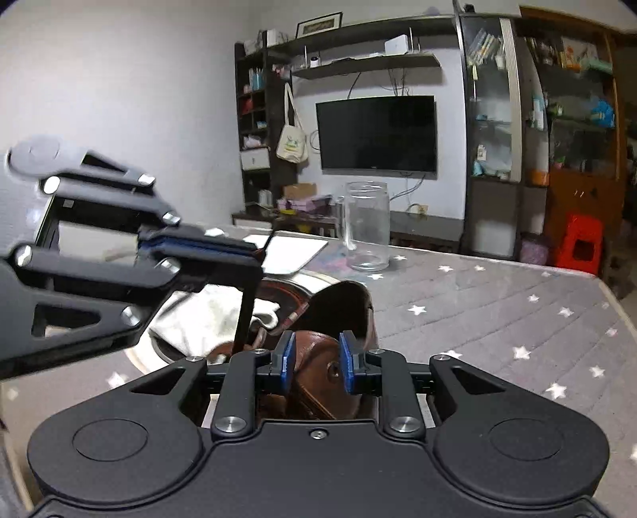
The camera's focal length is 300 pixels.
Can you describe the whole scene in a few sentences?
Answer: A black robotic gripper reaches over a grey table covered with a quilted, star-patterned surface, where a clear glass mug stands near a brown leather-like item and a white cloth. Behind the table is a living room wall with a flat-screen TV, dark shelves and glass-fronted cabinets. A red plastic stool sits on the right and a tote bag hangs on the left side of the TV.
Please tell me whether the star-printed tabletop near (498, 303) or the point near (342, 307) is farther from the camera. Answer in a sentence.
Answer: It would be the star-printed tabletop.
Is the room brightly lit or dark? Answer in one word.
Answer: Bright
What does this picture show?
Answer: It shows a black gripper in front of a star-patterned table holding a glass mug and other items, with a TV and shelving in the room behind.
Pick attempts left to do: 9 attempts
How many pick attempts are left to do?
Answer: There are 9 attempts left to do.
